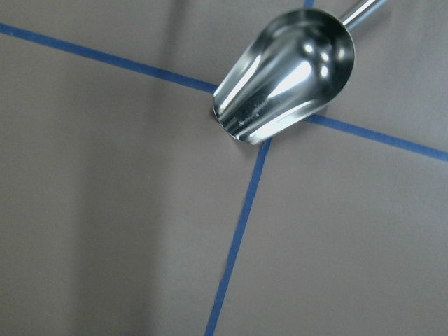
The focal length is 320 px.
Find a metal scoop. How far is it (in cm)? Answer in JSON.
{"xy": [287, 73], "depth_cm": 32.5}
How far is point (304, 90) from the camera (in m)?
0.33
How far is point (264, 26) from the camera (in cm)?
34.3
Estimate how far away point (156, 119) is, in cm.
34.8
